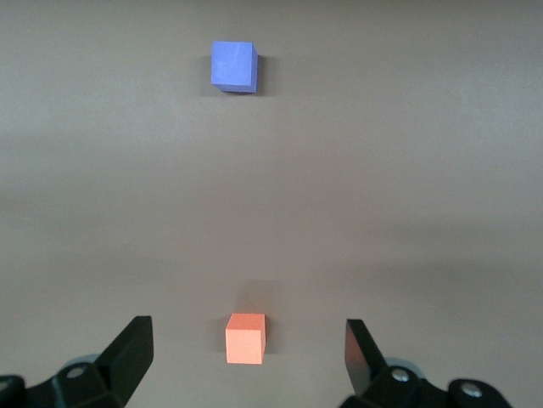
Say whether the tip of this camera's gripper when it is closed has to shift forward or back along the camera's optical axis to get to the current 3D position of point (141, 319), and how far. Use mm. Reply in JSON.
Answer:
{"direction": "back", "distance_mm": 20}

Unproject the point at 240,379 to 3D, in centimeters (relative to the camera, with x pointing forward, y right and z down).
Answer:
(63.1, -6.4, 33.6)

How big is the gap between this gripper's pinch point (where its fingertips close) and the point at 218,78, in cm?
40.9

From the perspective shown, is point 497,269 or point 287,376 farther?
point 287,376

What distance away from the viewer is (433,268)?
0.57 metres

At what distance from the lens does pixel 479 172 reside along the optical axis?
1.752ft

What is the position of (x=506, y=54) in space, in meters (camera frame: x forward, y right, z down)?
(0.503, 0.361, -0.232)

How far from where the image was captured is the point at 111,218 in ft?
1.96

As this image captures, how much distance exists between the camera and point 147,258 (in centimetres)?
60.5

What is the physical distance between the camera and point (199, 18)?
528 mm

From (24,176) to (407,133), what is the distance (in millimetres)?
682

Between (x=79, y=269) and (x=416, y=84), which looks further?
(x=79, y=269)

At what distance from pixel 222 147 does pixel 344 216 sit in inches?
9.38

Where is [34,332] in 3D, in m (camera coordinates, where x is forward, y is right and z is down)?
(0.648, -0.477, 0.254)

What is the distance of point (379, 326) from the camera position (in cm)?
59.1

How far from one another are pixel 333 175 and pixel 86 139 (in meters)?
0.44

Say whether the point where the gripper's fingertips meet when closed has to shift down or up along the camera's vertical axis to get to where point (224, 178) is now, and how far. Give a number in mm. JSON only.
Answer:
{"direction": "up", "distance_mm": 107}

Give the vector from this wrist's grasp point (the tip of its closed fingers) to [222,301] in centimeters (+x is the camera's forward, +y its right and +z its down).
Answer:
(44.3, -8.3, 11.8)

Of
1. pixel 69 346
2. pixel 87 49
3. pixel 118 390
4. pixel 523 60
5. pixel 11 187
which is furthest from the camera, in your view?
pixel 69 346

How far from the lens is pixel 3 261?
0.63 meters

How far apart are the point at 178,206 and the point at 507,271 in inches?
22.88

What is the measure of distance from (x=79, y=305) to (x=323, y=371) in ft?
1.59

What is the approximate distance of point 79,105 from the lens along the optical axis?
0.57 m

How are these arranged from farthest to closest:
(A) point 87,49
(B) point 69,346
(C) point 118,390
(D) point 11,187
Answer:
(B) point 69,346 > (D) point 11,187 > (A) point 87,49 > (C) point 118,390

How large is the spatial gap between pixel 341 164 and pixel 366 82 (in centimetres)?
13.5

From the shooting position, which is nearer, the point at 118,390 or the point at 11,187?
the point at 118,390

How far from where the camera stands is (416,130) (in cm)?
53.1
